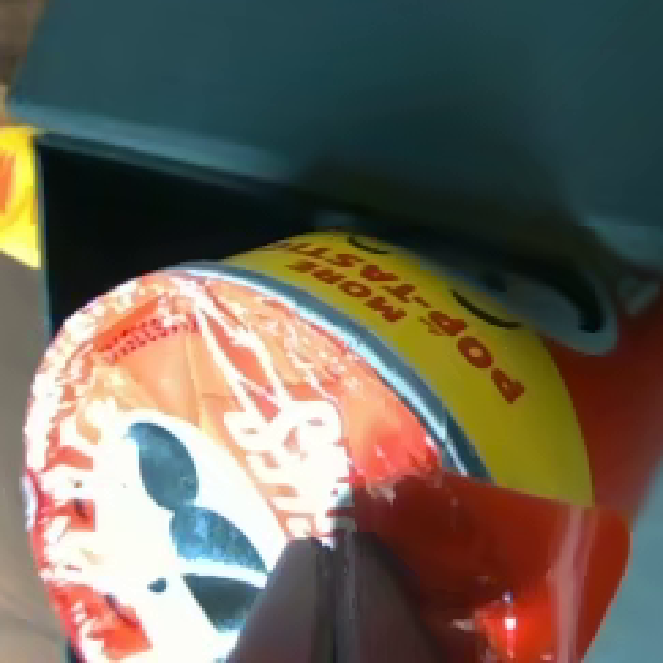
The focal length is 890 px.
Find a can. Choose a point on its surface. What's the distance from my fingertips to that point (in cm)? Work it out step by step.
Where the fingertips would meet: pixel (323, 602), depth ≈ 9.5 cm
Can: pixel (437, 399), depth ≈ 9.2 cm
Ahead = object depth - fingertip depth = 9.2 - 9.5 = -0.3 cm
Right of the fingertips ≈ 1.2 cm
Down from the fingertips ≈ -2.2 cm
Total distance = √(ahead² + right² + down²) = √((-0.3)² + 1.2² + (-2.2)²) = 2.5 cm
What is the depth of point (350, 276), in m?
0.105
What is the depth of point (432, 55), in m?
0.102
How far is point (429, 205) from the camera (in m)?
0.102
